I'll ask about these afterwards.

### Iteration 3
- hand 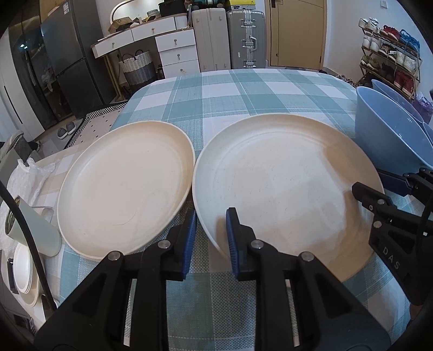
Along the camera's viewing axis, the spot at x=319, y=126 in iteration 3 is 20 cm out.

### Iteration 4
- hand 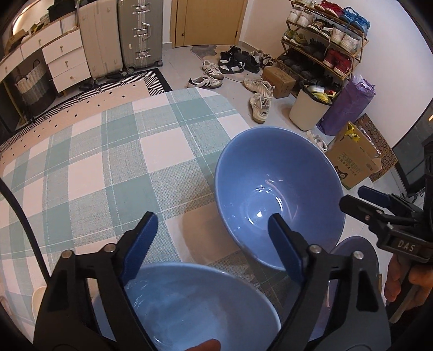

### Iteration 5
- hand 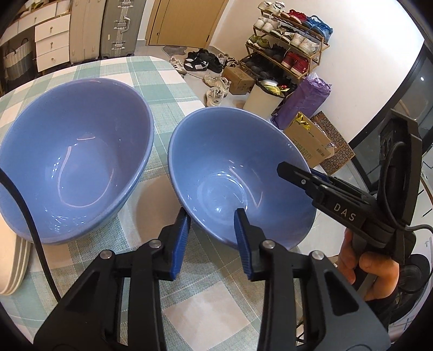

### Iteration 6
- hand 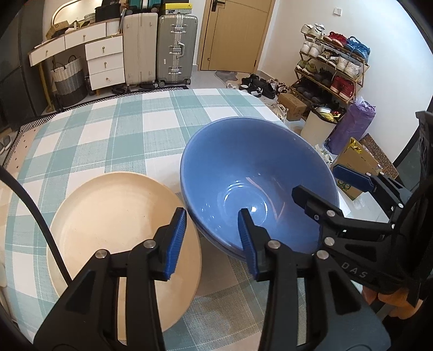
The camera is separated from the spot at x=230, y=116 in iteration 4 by 39 cm.
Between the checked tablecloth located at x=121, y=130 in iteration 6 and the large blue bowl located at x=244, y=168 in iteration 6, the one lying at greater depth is the checked tablecloth.
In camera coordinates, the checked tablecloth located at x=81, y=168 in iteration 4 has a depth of 27 cm.
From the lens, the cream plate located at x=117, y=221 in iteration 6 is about 21 cm away.
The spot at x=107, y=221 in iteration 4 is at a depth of 23 cm.
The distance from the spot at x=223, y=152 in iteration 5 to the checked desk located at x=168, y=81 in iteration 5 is 31 cm.
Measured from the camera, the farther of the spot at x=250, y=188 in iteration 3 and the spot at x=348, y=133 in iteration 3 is the spot at x=348, y=133 in iteration 3.
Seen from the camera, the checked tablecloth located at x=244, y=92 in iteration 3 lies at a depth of 38 cm.
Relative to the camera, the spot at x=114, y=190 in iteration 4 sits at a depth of 26 cm.
